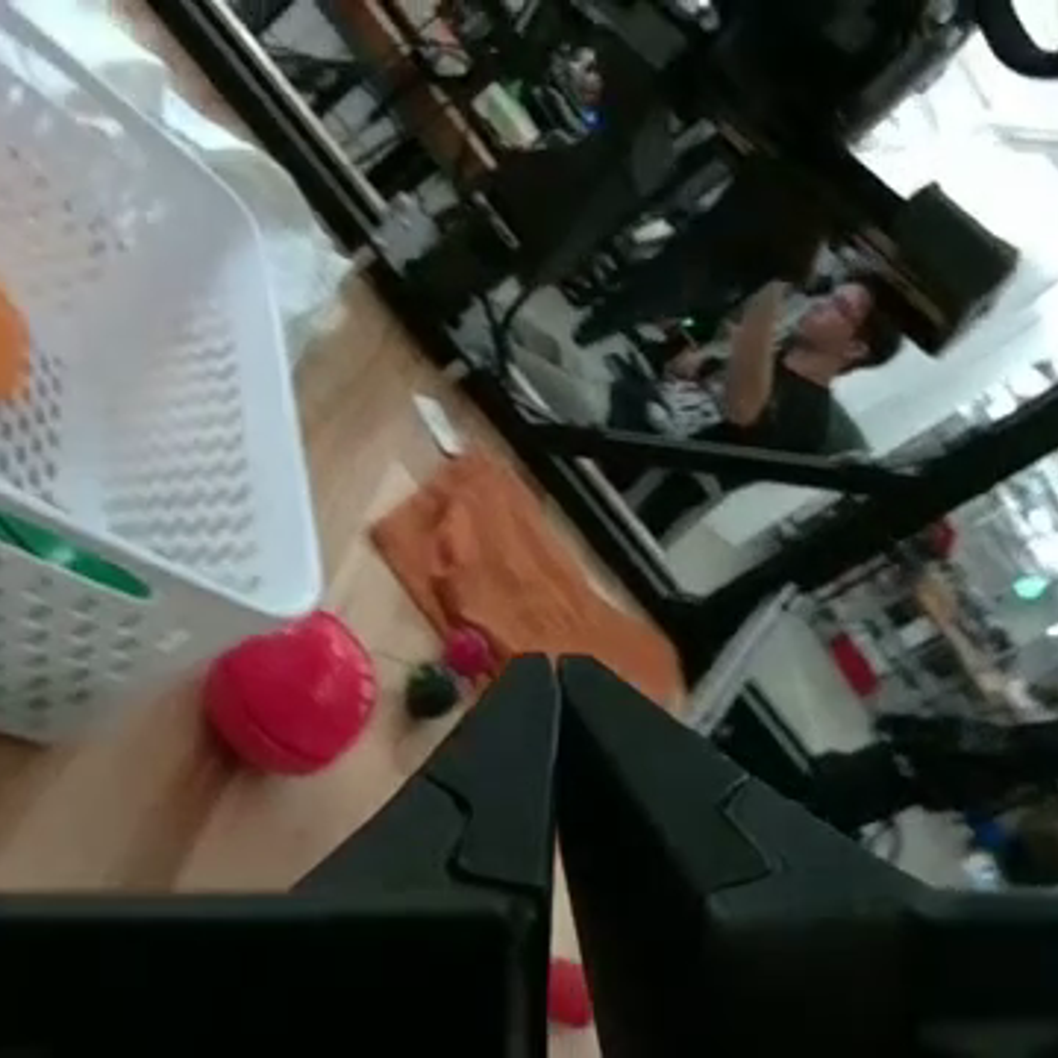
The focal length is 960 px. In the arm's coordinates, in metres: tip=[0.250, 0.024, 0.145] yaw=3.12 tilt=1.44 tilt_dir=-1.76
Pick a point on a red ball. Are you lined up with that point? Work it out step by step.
Red ball: pixel (289, 689)
Going straight down, the gripper lands: left of the picture
Offset right in the picture ≈ 0.048 m
Offset up in the picture ≈ 0.143 m
Picture right, in the arm's axes = (cos(yaw), sin(yaw)) = (cos(3.12), sin(3.12)) = (-1.000, 0.022)
Picture up, in the arm's axes = (-sin(yaw), cos(yaw)) = (-0.022, -1.000)
Move = offset right · picture right + offset up · picture up = 0.048 · (-1.000, 0.022) + 0.143 · (-0.022, -1.000) = (-0.051, -0.142) m
New position = tip + move = (0.250, 0.024) + (-0.051, -0.142) = (0.199, -0.118) m
Distance to move = √((-0.051)² + (-0.142)²) = 0.151 m
Lined up (within 0.02 m)? 0.151 ≥ 0.02, so no
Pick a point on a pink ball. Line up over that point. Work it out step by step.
Pink ball: pixel (465, 648)
Going straight down, the gripper lands: left of the picture
Offset right in the picture ≈ 0.157 m
Offset up in the picture ≈ 0.287 m
Picture right, in the arm's axes = (cos(yaw), sin(yaw)) = (cos(3.12), sin(3.12)) = (-1.000, 0.022)
Picture up, in the arm's axes = (-sin(yaw), cos(yaw)) = (-0.022, -1.000)
Move = offset right · picture right + offset up · picture up = 0.157 · (-1.000, 0.022) + 0.287 · (-0.022, -1.000) = (-0.163, -0.284) m
New position = tip + move = (0.250, 0.024) + (-0.163, -0.284) = (0.087, -0.260) m
Distance to move = √((-0.163)² + (-0.284)²) = 0.327 m
Lined up before the move (within 0.02 m)? 0.327 ≥ 0.02, so no
